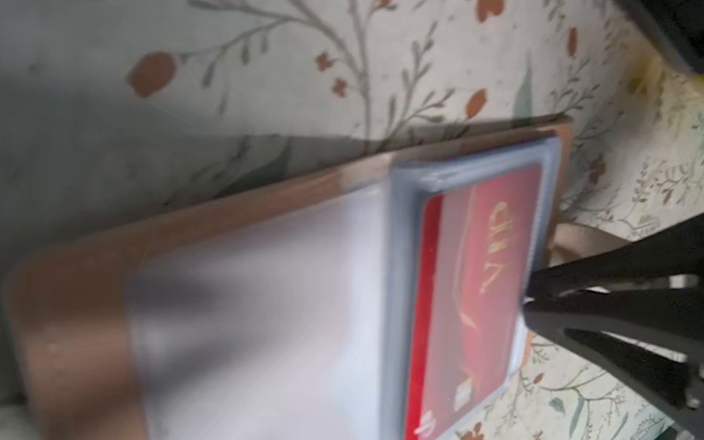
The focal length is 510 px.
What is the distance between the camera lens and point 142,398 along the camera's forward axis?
0.104 meters

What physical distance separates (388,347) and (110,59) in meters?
0.090

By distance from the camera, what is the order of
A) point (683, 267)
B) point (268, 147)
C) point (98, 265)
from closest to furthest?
point (98, 265) < point (268, 147) < point (683, 267)

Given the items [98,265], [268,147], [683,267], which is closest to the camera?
[98,265]

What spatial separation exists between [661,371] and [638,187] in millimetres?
106

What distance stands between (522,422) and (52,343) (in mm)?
211

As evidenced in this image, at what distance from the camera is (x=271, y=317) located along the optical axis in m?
0.117

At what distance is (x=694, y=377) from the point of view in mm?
142

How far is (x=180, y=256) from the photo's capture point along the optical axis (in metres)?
0.101

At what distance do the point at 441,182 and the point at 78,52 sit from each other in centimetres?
7.6

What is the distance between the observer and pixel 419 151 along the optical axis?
0.134 metres

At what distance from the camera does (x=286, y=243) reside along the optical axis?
114 mm

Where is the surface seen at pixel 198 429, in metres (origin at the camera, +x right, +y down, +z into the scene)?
(-0.029, 0.039, 0.113)

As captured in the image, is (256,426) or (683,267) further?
(683,267)

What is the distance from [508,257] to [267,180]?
85mm

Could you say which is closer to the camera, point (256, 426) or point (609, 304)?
point (256, 426)

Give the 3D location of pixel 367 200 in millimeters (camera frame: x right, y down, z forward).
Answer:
(5, -4, 125)

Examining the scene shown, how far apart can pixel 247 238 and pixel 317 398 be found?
0.047 metres

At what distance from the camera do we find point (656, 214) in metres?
0.263

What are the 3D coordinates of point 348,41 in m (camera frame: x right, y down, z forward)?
(0.000, -0.037, 0.115)

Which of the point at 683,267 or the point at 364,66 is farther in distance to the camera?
the point at 683,267

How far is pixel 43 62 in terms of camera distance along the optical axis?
8.9 cm

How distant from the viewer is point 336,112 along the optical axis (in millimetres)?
119
